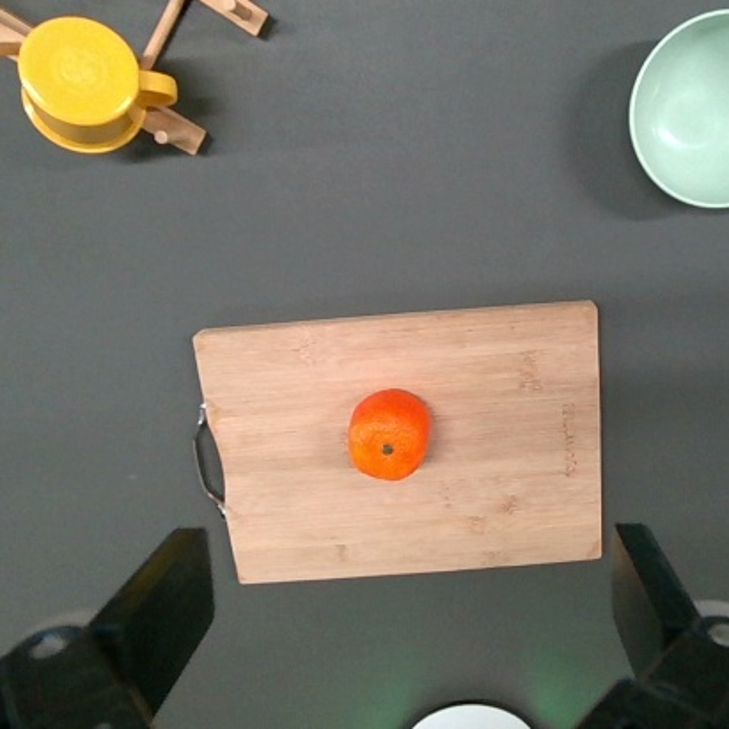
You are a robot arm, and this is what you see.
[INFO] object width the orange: 2.5 inches.
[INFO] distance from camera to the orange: 20.7 inches.
